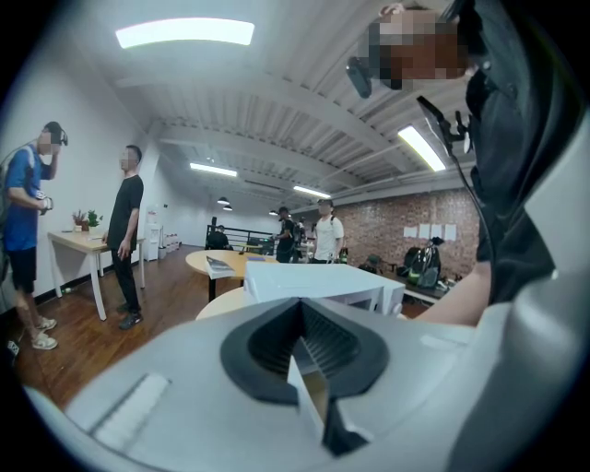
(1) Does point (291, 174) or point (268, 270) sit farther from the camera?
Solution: point (291, 174)
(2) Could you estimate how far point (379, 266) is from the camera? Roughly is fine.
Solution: 3.0 m
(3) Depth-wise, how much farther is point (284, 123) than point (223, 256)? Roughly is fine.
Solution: 0.5 m
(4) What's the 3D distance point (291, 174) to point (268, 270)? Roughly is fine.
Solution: 4.1 m
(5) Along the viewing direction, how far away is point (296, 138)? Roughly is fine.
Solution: 2.4 m
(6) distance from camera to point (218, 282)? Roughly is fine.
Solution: 2.1 m
